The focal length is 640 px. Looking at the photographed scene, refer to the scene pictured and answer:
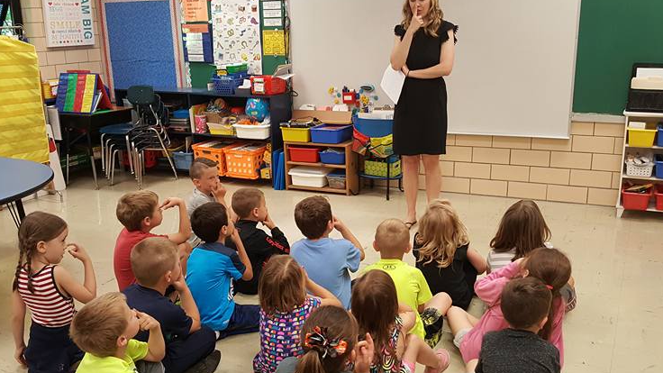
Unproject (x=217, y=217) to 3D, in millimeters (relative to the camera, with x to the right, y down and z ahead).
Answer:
(-526, 144, 2945)

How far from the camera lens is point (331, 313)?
5.86 ft

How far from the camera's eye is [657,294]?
361cm

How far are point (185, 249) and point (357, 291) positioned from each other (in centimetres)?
160

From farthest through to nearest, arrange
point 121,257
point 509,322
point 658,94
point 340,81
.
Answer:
point 340,81
point 658,94
point 121,257
point 509,322

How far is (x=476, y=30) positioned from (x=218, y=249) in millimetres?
3436

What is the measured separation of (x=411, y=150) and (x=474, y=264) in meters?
1.49

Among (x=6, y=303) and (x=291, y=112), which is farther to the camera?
(x=291, y=112)

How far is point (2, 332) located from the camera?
3371mm

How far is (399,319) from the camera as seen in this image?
2.46 m

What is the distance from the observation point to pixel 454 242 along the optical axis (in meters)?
3.15

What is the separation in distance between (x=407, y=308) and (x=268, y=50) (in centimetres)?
424

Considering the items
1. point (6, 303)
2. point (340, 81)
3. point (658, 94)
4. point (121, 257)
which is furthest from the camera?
point (340, 81)

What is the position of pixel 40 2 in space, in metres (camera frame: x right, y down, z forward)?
(-2.97, -1.88, 6.54)

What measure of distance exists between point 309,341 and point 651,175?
4.10 m

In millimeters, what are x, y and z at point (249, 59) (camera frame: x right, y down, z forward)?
(-824, -1276, 6492)

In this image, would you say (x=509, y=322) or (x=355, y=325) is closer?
(x=355, y=325)

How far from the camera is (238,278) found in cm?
310

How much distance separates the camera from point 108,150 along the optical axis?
21.0 feet

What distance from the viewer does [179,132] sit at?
6.68 meters

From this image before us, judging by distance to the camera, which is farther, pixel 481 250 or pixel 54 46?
pixel 54 46

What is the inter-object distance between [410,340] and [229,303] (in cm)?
101

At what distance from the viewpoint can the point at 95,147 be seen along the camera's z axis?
22.0 ft
